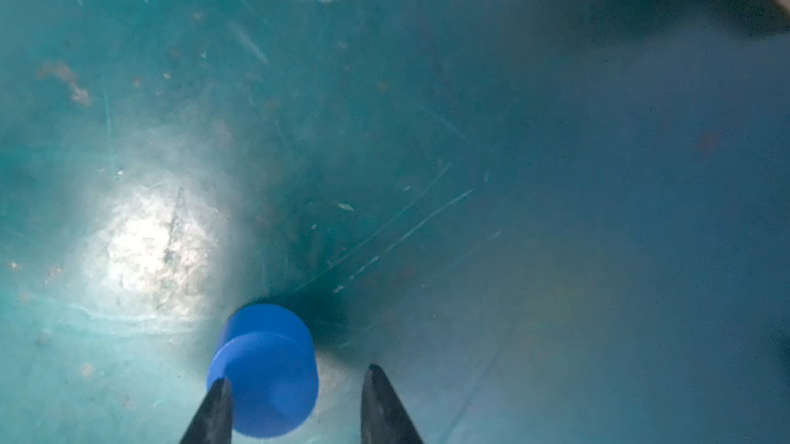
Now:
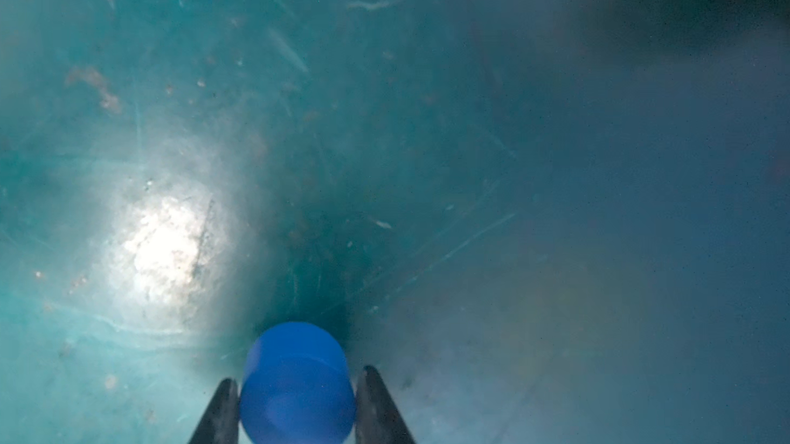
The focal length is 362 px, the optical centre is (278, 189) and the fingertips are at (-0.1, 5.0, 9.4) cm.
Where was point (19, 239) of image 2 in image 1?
out of view
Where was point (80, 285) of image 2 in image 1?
[55, 274]
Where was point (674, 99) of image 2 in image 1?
[610, 82]
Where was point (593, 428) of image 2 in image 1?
[552, 398]
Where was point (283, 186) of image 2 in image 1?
[248, 172]
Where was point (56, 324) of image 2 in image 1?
[32, 314]
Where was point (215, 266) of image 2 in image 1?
[186, 252]
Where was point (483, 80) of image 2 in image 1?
[432, 66]
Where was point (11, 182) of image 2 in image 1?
out of view
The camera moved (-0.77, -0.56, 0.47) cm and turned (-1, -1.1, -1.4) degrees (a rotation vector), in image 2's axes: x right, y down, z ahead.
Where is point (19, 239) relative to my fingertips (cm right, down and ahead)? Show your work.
Same point in image 1: out of view, so can't triangulate
Depth by eye ≈ 10.3 cm
Right of the camera = (x − centre x) × depth / focal length = (19 − 278) × 10.3 / 362 = -7.4 cm
Down from the camera = (y − centre y) × depth / focal length = (239 − 189) × 10.3 / 362 = 1.4 cm
Offset = (right, down, depth) − fingertips = (-7.4, 1.4, 10.3) − (-0.1, 5.0, 9.4) = (-7.3, -3.6, 0.9) cm
Between the fingers? no
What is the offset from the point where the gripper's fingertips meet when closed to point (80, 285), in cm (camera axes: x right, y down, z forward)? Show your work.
Same point in image 1: (55, 274)
Lens distortion: small
Corrected for the turn = (55, 274) rotated by (1, 1.1, 1.4) degrees = (63, 261)
Parallax in y = 261 − 285 = -24 px
Pixels from centre = 261 − 189 = 72 px
Depth = (focal length × move down − pixels from centre × move ahead) / parallax = (362 × (-0.56) − 72 × 0.47) / (-24) = (-202.72 − 33.84) / (-24) = -236.56 / (-24) = 9.9 cm
Right of the camera = (x − centre x) × depth / focal length = (80 − 278) × 9.9 / 362 = -5.4 cm
Down from the camera = (y − centre y) × depth / focal length = (285 − 189) × 9.9 / 362 = 2.6 cm
Offset = (right, down, depth) − fingertips = (-5.4, 2.6, 9.9) − (-0.1, 5.0, 9.4) = (-5.3, -2.4, 0.5) cm
Between the fingers? no
